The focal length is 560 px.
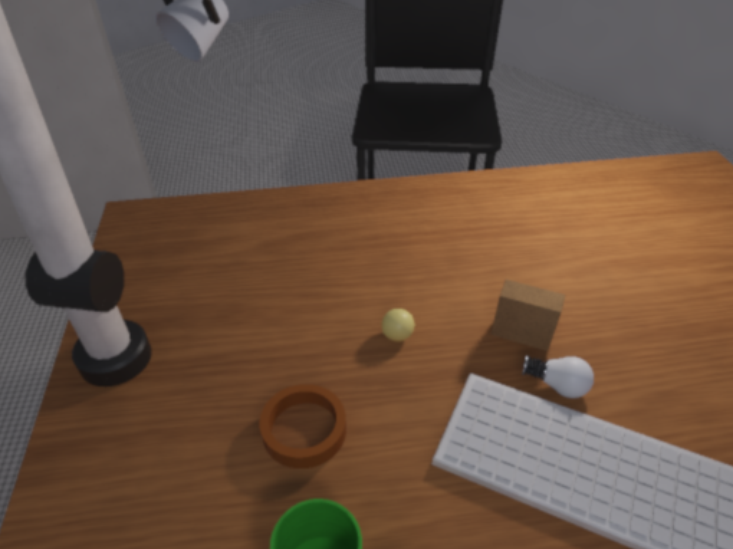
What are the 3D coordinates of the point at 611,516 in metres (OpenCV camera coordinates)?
(0.242, 0.240, 0.547)

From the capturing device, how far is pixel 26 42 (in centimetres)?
163.6

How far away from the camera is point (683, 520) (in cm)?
54.4

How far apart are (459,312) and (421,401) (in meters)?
0.162

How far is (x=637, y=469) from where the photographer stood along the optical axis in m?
0.588

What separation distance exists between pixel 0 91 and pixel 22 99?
0.058 feet

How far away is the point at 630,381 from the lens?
0.692m

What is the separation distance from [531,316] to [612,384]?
128 mm

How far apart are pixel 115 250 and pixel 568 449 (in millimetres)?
713

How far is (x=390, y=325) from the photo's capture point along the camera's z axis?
716 millimetres

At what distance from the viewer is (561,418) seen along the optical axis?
2.072 feet

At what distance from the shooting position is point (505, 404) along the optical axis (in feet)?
2.119

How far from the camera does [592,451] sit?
1.969 feet

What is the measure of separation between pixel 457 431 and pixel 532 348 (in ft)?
0.588

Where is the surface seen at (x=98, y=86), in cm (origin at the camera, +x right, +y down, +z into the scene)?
(-82.5, -57.5, 174.6)

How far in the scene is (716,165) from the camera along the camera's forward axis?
41.87 inches

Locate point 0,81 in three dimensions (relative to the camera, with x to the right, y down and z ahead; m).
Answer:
(-0.303, -0.159, 0.468)
